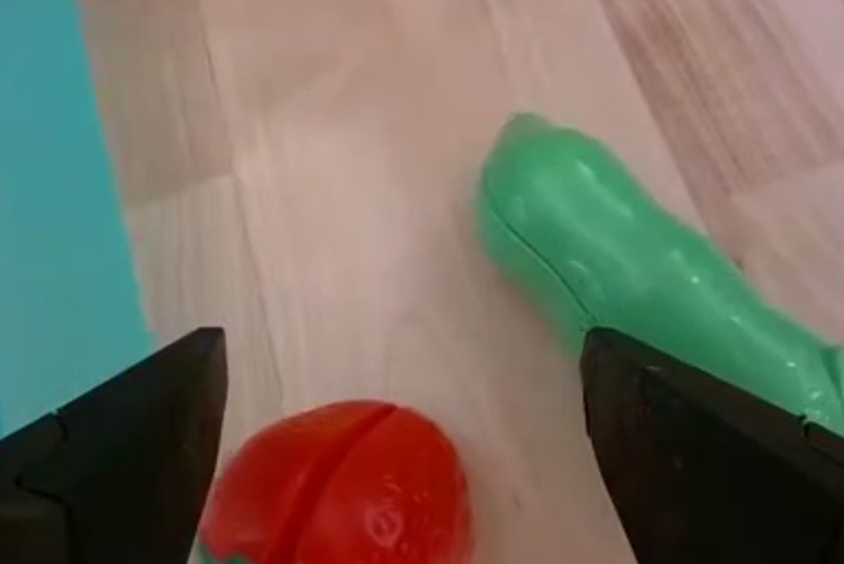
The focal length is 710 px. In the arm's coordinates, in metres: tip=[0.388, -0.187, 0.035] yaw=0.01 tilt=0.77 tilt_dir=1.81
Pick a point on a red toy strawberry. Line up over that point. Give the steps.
Red toy strawberry: at (334, 521)
Going straight down, the gripper lands at: (434, 403)
Gap right in the image ≈ -0.012 m
Gap up in the image ≈ -0.022 m
Image right, in the arm's axes = (cos(yaw), sin(yaw)) = (cos(0.01), sin(0.01)) = (1.000, 0.010)
Image up, in the arm's axes = (-sin(yaw), cos(yaw)) = (-0.010, 1.000)
Move = gap right * image right + gap up * image up = -0.012 * (1.000, 0.010) + (-0.022) * (-0.010, 1.000) = (-0.012, -0.022) m
New position = tip + move = (0.388, -0.187) + (-0.012, -0.022) = (0.376, -0.209) m
Distance to move = sqrt((-0.012)^2 + (-0.022)^2) = 0.025 m
Lined up before the move (within 0.02 m)? 0.025 >= 0.02, so no
